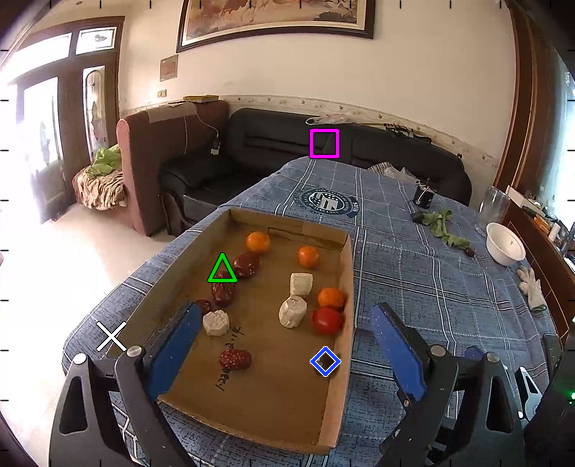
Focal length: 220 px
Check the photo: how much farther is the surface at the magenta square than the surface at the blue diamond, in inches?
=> 45.8 in
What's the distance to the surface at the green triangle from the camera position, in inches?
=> 11.6 in
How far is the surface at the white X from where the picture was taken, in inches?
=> 6.9 in
